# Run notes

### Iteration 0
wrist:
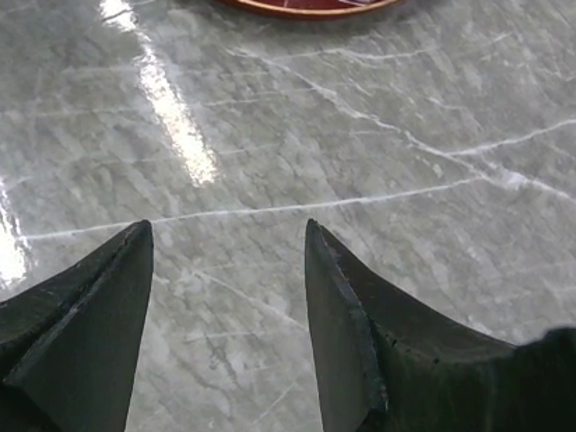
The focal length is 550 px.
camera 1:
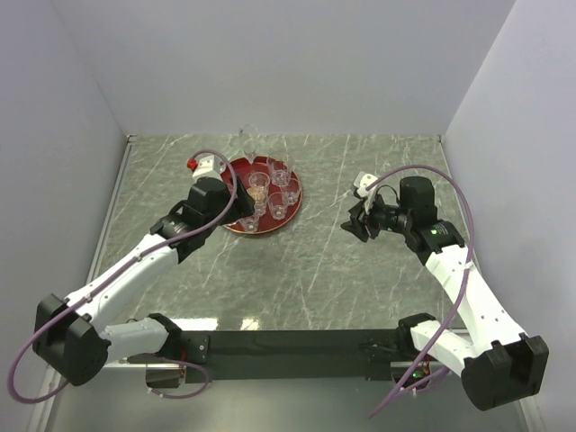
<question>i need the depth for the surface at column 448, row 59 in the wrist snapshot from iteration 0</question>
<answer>39.5cm</answer>
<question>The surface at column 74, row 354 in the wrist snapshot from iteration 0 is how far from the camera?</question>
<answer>8.5cm</answer>

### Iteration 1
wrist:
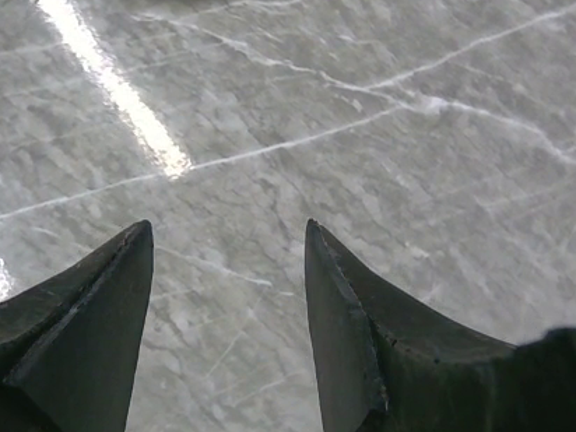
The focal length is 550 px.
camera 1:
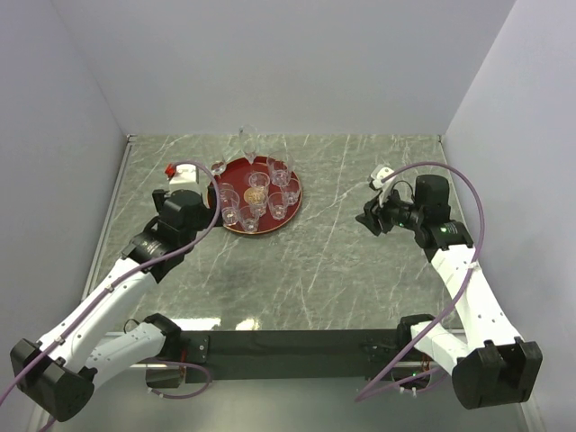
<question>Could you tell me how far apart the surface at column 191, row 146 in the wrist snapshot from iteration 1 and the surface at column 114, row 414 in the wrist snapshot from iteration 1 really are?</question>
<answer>25.6cm</answer>
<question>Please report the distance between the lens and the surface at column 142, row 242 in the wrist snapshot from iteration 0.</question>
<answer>13.7cm</answer>
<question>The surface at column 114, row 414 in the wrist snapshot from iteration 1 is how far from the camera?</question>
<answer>11.2cm</answer>
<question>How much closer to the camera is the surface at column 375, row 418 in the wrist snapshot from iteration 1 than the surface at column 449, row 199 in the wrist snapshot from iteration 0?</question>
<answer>30.9cm</answer>
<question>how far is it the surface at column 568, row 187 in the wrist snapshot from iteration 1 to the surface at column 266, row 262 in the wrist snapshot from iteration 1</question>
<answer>21.8cm</answer>
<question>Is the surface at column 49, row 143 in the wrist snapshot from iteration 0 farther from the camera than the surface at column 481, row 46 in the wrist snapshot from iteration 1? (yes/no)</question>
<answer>no</answer>
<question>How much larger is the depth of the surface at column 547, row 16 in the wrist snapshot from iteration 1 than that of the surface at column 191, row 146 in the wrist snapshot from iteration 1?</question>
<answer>6.0cm</answer>
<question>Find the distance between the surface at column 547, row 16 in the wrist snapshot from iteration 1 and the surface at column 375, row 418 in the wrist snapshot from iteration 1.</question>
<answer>42.5cm</answer>
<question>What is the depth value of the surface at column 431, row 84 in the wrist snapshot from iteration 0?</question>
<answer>38.9cm</answer>
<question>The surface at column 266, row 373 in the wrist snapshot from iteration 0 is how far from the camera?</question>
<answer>34.2cm</answer>
